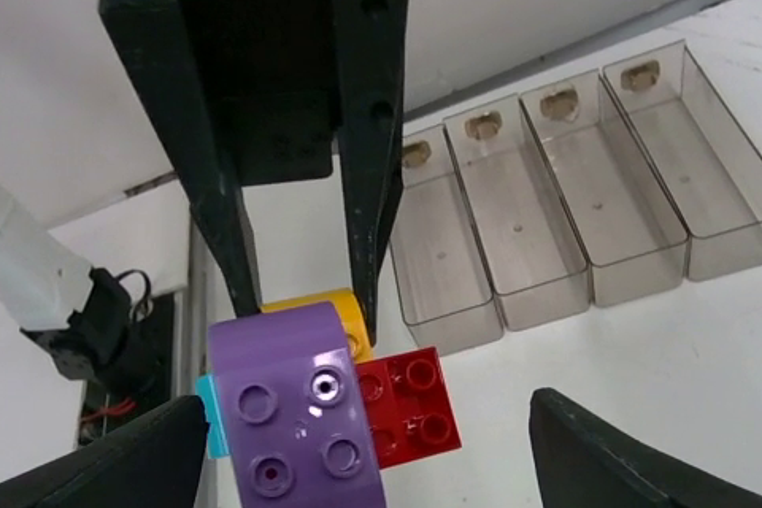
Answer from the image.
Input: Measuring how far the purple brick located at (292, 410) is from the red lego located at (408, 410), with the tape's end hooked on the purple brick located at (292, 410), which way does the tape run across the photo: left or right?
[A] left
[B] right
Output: [B] right
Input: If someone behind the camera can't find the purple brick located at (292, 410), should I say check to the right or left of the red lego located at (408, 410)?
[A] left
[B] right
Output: [A] left
